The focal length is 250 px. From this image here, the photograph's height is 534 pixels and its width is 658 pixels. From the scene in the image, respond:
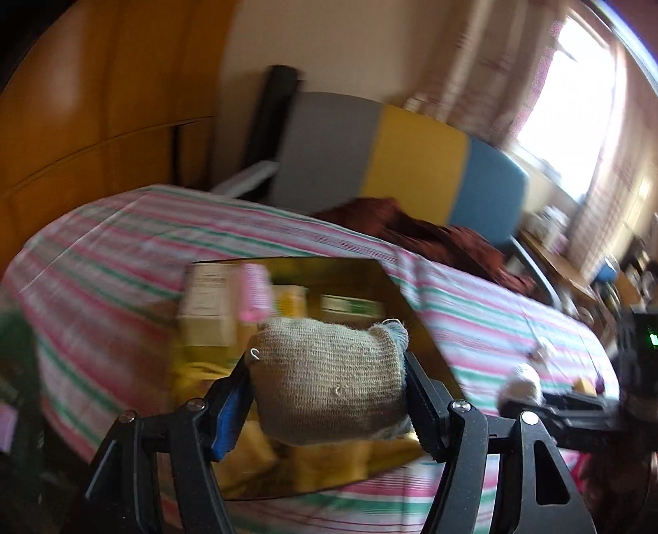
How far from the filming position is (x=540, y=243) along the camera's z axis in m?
1.040

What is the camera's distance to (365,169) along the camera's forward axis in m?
0.922

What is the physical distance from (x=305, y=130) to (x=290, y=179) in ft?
0.730

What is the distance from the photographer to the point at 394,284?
0.340m

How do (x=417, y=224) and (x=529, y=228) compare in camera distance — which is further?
(x=529, y=228)

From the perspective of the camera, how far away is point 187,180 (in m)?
1.043

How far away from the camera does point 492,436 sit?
5.7 centimetres

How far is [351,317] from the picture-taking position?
314 millimetres

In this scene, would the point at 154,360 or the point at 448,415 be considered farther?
the point at 154,360

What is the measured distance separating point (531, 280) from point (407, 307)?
722mm

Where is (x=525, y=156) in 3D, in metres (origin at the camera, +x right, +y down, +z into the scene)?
(1.145, -0.759, 0.967)

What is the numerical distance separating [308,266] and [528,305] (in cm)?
58.5

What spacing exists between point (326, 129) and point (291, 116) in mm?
162

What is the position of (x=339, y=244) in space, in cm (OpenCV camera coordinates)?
(2.5, -8.7, 49.8)

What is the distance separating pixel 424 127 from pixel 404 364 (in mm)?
1062

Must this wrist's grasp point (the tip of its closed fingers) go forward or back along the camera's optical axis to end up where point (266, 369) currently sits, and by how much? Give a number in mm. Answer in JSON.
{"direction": "back", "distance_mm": 39}

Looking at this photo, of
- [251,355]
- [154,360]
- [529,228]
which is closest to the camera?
[251,355]

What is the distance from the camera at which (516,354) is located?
0.363 meters

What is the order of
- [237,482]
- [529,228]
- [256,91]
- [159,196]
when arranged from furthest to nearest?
[529,228] > [256,91] > [159,196] > [237,482]

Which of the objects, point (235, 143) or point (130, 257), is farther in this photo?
point (235, 143)

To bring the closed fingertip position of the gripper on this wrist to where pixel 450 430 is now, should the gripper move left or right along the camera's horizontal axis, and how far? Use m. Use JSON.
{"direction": "right", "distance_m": 0.039}

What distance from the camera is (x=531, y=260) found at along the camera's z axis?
839 millimetres

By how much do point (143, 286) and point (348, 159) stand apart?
87.2cm

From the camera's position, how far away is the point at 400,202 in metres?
0.959

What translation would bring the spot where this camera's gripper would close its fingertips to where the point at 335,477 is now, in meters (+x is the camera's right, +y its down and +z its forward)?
(0.007, 0.113, 0.026)

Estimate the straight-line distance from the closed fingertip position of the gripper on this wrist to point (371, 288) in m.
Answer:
0.273

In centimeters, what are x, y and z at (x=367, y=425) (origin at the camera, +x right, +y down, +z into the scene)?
(1.6, 5.4, 8.8)
